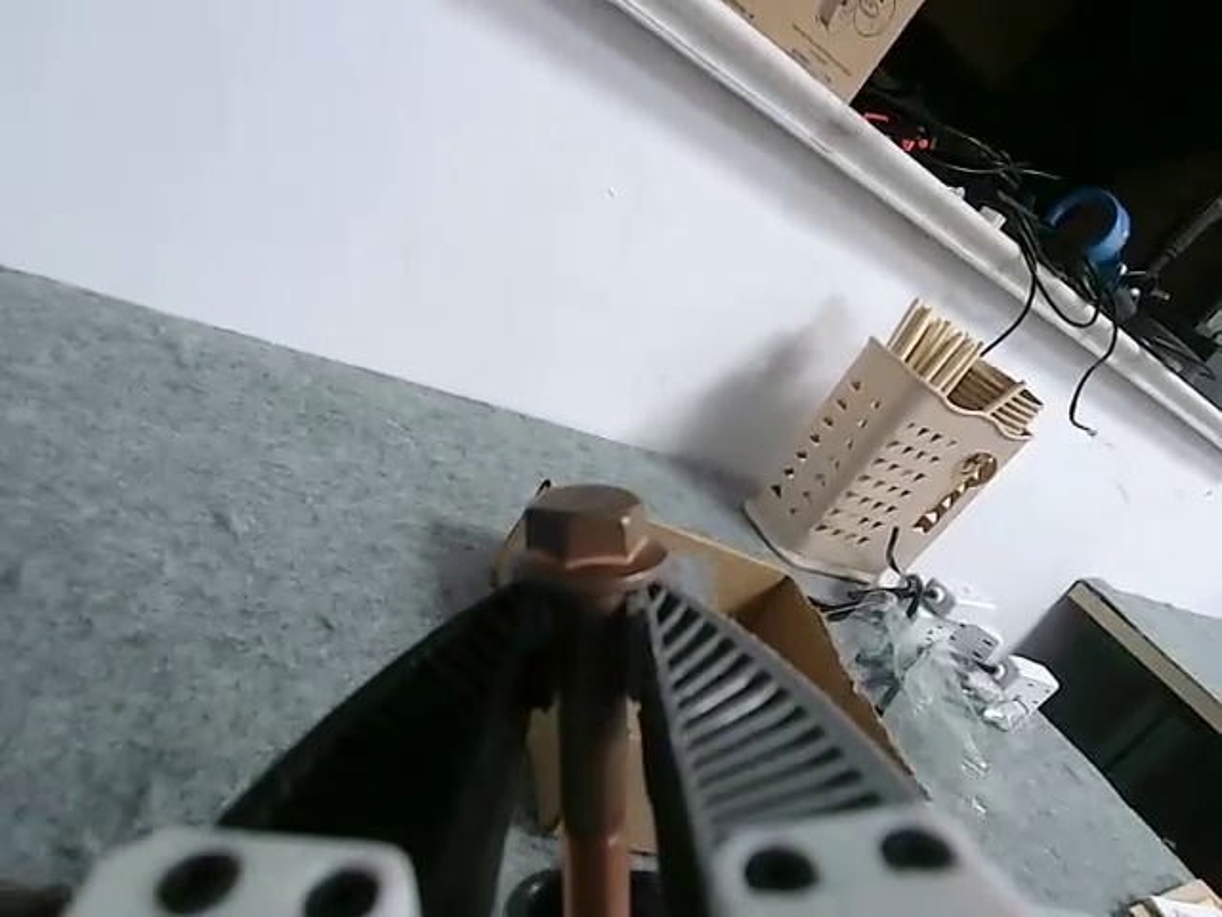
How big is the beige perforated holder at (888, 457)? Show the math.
True size ≈ 15.9 cm
Edge pixels: (815, 568), (944, 396)
Apparent size = √((944 - 815)² + (568 - 396)²) = 215 px
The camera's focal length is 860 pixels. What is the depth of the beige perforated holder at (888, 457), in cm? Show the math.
Depth = focal length × true size / apparent size = 860 × 15.9 / 215 = 63.6 cm
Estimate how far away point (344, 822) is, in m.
0.083
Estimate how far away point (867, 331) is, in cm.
69.2
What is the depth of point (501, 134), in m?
0.458
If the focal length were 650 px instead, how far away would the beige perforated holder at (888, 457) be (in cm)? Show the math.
Depth = focal length × true size / apparent size = 650 × 15.9 / 215 = 48.1 cm
